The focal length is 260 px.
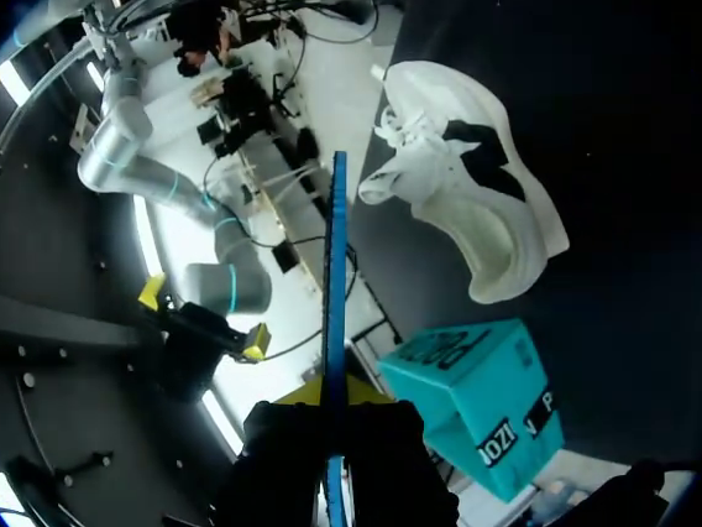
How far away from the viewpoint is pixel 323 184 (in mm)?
3154

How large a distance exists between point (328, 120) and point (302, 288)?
6.322ft

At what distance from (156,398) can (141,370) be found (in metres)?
0.398

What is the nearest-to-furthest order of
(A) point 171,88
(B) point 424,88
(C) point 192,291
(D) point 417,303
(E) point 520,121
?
(E) point 520,121 < (B) point 424,88 < (C) point 192,291 < (D) point 417,303 < (A) point 171,88

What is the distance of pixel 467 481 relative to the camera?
2.077 metres

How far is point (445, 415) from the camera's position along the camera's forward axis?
63.1cm

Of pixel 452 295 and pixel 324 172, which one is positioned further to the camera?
pixel 324 172

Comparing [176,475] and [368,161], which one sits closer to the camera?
[368,161]

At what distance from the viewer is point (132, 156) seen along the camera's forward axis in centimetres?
35.9

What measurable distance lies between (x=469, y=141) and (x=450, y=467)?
3.799 meters

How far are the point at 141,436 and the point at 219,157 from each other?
11.194ft

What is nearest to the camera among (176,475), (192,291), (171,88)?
(192,291)

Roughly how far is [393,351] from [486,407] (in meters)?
0.375

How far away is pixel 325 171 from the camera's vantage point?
286.8 cm

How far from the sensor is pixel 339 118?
1.986 meters

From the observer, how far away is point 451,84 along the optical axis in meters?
0.202

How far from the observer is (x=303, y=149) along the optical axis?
8.989 feet

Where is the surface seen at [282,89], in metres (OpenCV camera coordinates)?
(-0.783, -2.108, 2.561)

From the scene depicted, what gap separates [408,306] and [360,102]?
1566 millimetres

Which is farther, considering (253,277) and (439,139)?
(253,277)

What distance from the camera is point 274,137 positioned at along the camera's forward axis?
12.449 feet

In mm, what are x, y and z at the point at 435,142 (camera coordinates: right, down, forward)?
(77, -109, 209)

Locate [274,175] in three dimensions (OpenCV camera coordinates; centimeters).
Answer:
(-111.1, -132.8, 361.6)
